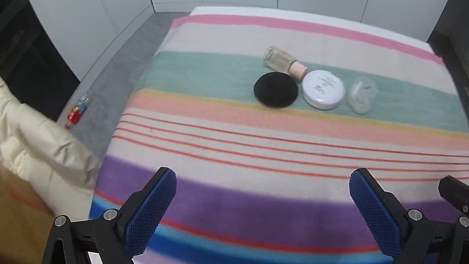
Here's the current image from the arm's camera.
> Looking at this photo, is the white compact near 323,91 or the cloth near 263,234 farther from where the picture was taken?
the white compact
> What's the depth of the black round sponge puff in this frame? A rough figure will do. Say it as you would aloud.
twenty-six centimetres
> the depth at the bottle near 276,59? A rough figure will do. Say it as you would aloud.
twenty-eight centimetres
> Hey, how wide's the white compact near 323,91? A rough figure will do. Say it as you would aloud.
six centimetres
> Grasp planning: width of the black round sponge puff? A rough figure will do. Say it as you would aloud.
six centimetres
